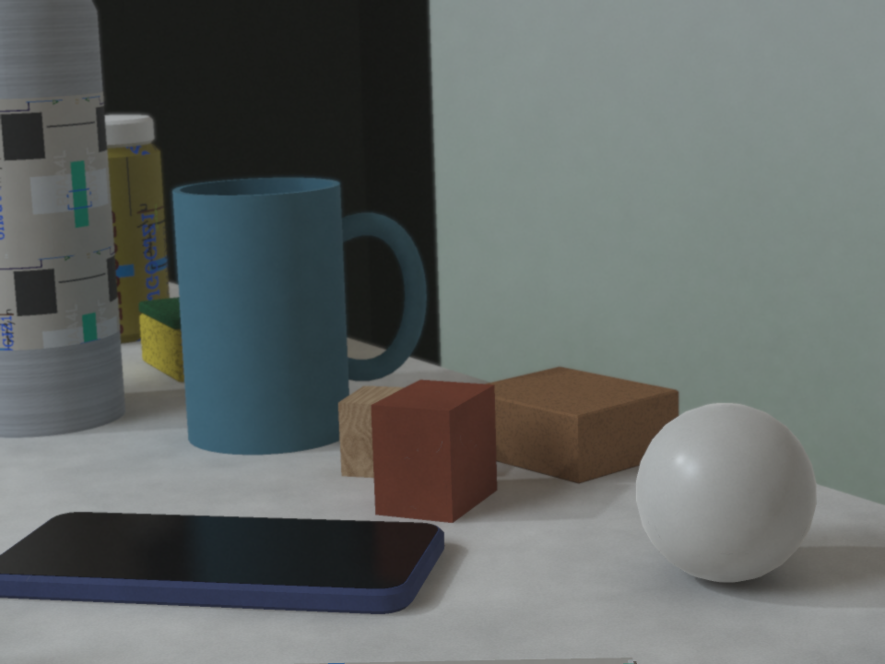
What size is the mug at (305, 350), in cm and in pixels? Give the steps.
Physical size ≈ 12.5 cm
Edge pixels: (295, 178), (312, 448)
Size in the image = √((312 - 295)² + (448 - 178)²) = 271 px
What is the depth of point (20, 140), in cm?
71.0
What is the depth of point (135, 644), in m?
0.489
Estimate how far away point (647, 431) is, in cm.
65.8
